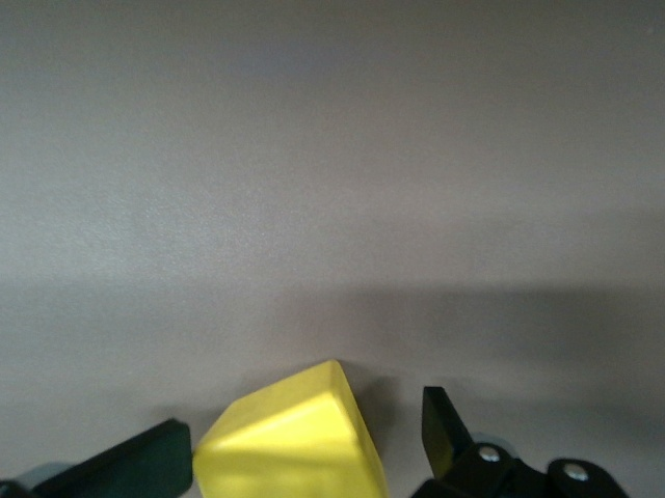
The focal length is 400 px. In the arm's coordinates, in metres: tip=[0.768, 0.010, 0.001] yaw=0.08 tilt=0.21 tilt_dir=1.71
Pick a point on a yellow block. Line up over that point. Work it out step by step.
Yellow block: at (292, 440)
Spot straight below the gripper: (308, 396)
Offset right in the image ~ -0.002 m
Offset up in the image ~ -0.002 m
Image right, in the arm's axes = (cos(yaw), sin(yaw)) = (cos(0.08), sin(0.08)) = (0.997, 0.080)
Image up, in the arm's axes = (-sin(yaw), cos(yaw)) = (-0.080, 0.997)
Move = offset right * image right + offset up * image up = -0.002 * (0.997, 0.080) + (-0.002) * (-0.080, 0.997) = (-0.002, -0.002) m
New position = tip + move = (0.768, 0.010) + (-0.002, -0.002) = (0.766, 0.008) m
Length of the move = sqrt((-0.002)**2 + (-0.002)**2) = 0.003 m
Lined up to begin with (within 0.02 m)? 0.003 < 0.02, so yes
